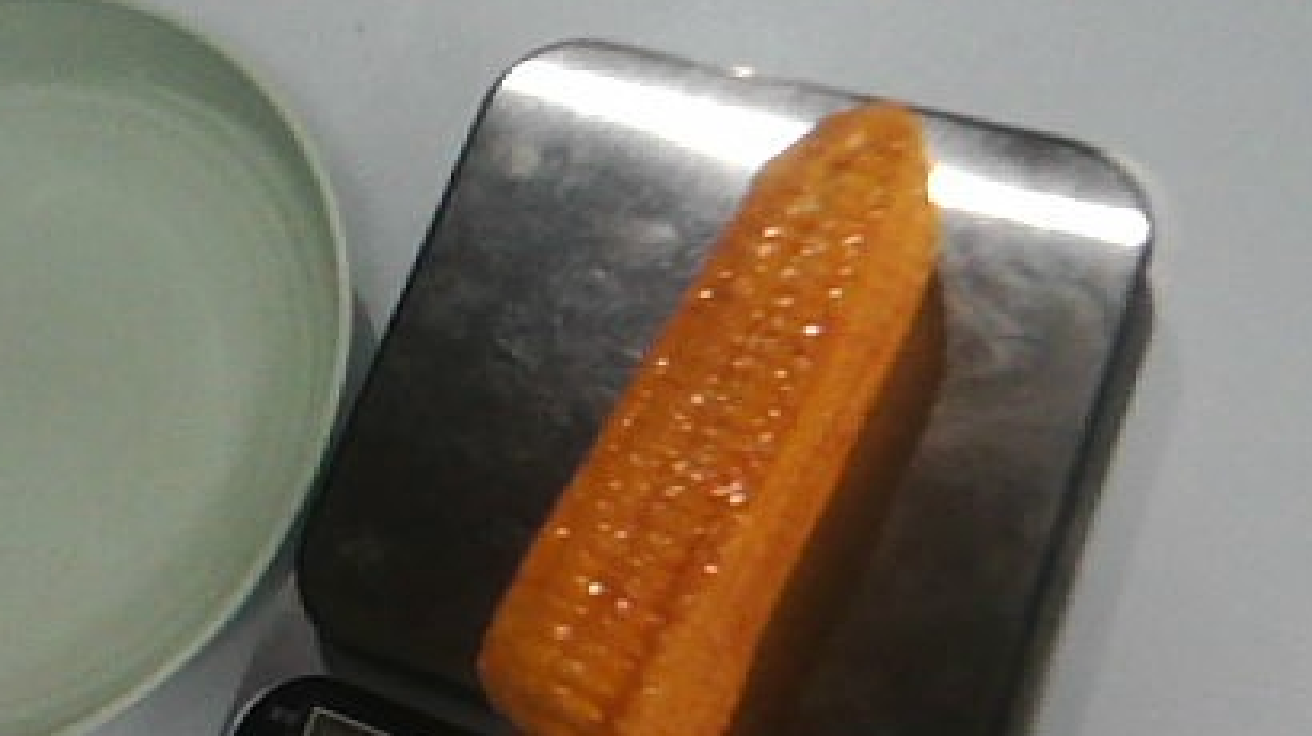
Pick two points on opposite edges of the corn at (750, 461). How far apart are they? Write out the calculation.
Actual span: about 4.0 cm
Opposite edges: (621, 397), (830, 502)
Apparent span = sqrt((830 - 621)^2 + (502 - 397)^2) = 234 px
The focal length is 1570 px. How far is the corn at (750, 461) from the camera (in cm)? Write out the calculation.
Depth = focal length * actual span / apparent span = 1570 * 4.0 / 234 = 26.8 cm
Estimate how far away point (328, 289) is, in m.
0.348
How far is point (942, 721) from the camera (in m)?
0.277
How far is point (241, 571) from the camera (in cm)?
33.1
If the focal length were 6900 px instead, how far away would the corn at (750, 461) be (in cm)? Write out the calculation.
Depth = focal length * actual span / apparent span = 6900 * 4.0 / 234 = 117.9 cm
